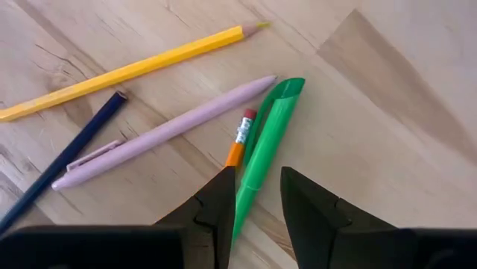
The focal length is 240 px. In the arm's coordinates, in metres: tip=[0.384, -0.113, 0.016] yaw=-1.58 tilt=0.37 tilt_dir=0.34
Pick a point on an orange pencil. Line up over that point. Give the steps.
Orange pencil: at (237, 149)
Spot straight below the gripper: (264, 171)
Gap right in the picture ≈ -0.015 m
Gap up in the picture ≈ 0.012 m
Picture right, in the arm's axes = (cos(yaw), sin(yaw)) = (cos(-1.58), sin(-1.58)) = (-0.009, -1.000)
Picture up, in the arm's axes = (-sin(yaw), cos(yaw)) = (1.000, -0.009)
Move = gap right × picture right + gap up × picture up = -0.015 × (-0.009, -1.000) + 0.012 × (1.000, -0.009) = (0.012, 0.015) m
New position = tip + move = (0.384, -0.113) + (0.012, 0.015) = (0.396, -0.098) m
Length of the move = √(0.012² + 0.015²) = 0.019 m
Already lined up (within 0.02 m)? 0.019 < 0.02, so yes
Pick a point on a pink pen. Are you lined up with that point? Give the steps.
Pink pen: at (118, 152)
Spot straight below the gripper: (264, 171)
Gap right in the picture ≈ -0.087 m
Gap up in the picture ≈ 0.010 m
Picture right, in the arm's axes = (cos(yaw), sin(yaw)) = (cos(-1.58), sin(-1.58)) = (-0.009, -1.000)
Picture up, in the arm's axes = (-sin(yaw), cos(yaw)) = (1.000, -0.009)
Move = gap right × picture right + gap up × picture up = -0.087 × (-0.009, -1.000) + 0.010 × (1.000, -0.009) = (0.011, 0.087) m
New position = tip + move = (0.384, -0.113) + (0.011, 0.087) = (0.395, -0.026) m
Length of the move = √(0.011² + 0.087²) = 0.088 m
Lined up (within 0.02 m)? 0.088 ≥ 0.02, so no
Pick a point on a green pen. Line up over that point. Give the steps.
Green pen: at (282, 98)
Spot straight below the gripper: (264, 171)
Gap right in the picture ≈ 0.010 m
Gap up in the picture ≈ 0.039 m
Picture right, in the arm's axes = (cos(yaw), sin(yaw)) = (cos(-1.58), sin(-1.58)) = (-0.009, -1.000)
Picture up, in the arm's axes = (-sin(yaw), cos(yaw)) = (1.000, -0.009)
Move = gap right × picture right + gap up × picture up = 0.010 × (-0.009, -1.000) + 0.039 × (1.000, -0.009) = (0.039, -0.010) m
New position = tip + move = (0.384, -0.113) + (0.039, -0.010) = (0.423, -0.123) m
Length of the move = √(0.039² + (-0.010)²) = 0.040 m
Already lined up (within 0.02 m)? 0.040 ≥ 0.02, so no
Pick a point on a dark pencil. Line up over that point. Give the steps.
Dark pencil: at (112, 107)
Spot straight below the gripper: (264, 171)
Gap right in the picture ≈ -0.090 m
Gap up in the picture ≈ 0.037 m
Picture right, in the arm's axes = (cos(yaw), sin(yaw)) = (cos(-1.58), sin(-1.58)) = (-0.009, -1.000)
Picture up, in the arm's axes = (-sin(yaw), cos(yaw)) = (1.000, -0.009)
Move = gap right × picture right + gap up × picture up = -0.090 × (-0.009, -1.000) + 0.037 × (1.000, -0.009) = (0.038, 0.090) m
New position = tip + move = (0.384, -0.113) + (0.038, 0.090) = (0.422, -0.023) m
Length of the move = √(0.038² + 0.090²) = 0.098 m
Already lined up (within 0.02 m)? 0.098 ≥ 0.02, so no
